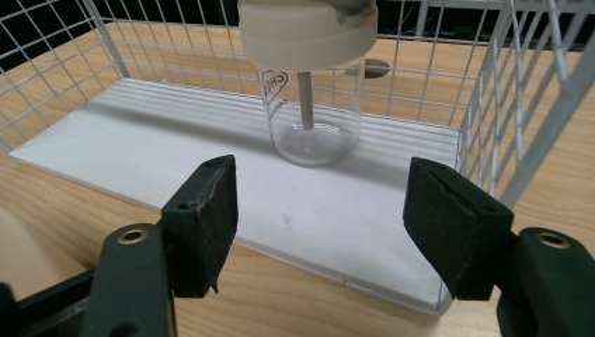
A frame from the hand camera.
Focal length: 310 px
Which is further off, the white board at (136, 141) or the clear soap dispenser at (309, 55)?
white board
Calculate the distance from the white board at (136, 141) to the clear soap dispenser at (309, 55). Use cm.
20.1
